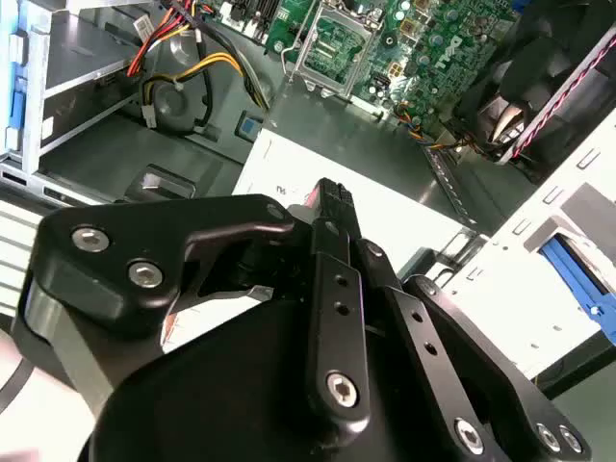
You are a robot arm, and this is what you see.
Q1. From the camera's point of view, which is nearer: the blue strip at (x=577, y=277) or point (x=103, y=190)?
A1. point (x=103, y=190)

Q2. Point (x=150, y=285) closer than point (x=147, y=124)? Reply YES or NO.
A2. YES

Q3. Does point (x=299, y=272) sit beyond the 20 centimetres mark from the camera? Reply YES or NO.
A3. NO

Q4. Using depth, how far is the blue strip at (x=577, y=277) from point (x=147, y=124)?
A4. approx. 40 centimetres

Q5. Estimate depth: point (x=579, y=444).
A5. approx. 8 centimetres

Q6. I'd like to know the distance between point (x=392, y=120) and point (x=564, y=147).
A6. approx. 16 centimetres

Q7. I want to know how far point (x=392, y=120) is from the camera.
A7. approx. 33 centimetres

